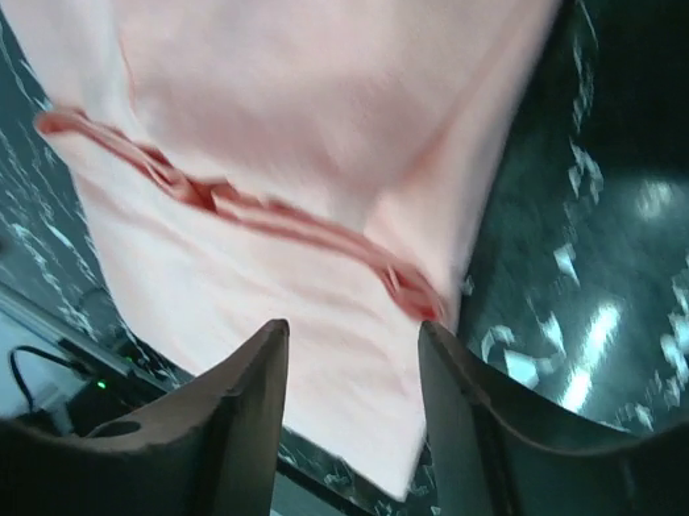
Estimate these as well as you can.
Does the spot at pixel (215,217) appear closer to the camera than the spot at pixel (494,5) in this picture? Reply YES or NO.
NO
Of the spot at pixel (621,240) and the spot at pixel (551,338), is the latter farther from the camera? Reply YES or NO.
YES
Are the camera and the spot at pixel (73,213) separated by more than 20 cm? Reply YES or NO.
YES
